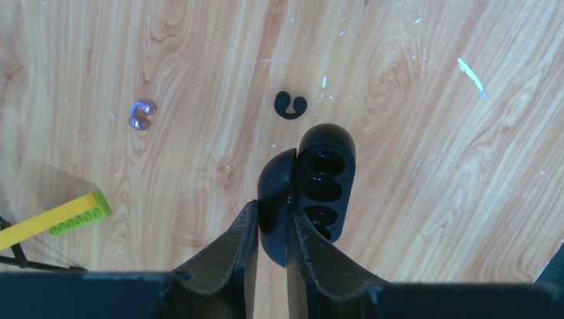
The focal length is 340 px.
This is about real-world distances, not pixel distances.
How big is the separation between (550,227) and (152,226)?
363mm

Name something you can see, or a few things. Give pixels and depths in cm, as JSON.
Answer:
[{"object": "open black charging case", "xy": [324, 180], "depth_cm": 14.3}]

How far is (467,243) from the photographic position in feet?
0.911

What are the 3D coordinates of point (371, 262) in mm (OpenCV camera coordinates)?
(81, 93, 307)

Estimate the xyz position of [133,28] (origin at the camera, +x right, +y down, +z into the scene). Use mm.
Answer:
(-137, -121, 314)

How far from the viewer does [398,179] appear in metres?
0.281

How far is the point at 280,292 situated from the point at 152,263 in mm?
153

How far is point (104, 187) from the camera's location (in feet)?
1.232

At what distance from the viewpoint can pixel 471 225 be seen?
273 millimetres

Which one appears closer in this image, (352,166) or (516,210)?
(352,166)

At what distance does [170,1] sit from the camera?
298mm

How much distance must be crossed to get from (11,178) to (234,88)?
328 millimetres

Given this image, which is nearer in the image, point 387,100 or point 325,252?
point 325,252

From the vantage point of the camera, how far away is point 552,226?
0.257 m

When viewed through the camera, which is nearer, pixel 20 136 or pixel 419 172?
pixel 419 172

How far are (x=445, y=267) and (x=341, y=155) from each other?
213 millimetres

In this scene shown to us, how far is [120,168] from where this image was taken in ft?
1.188

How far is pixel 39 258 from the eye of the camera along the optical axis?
440 mm
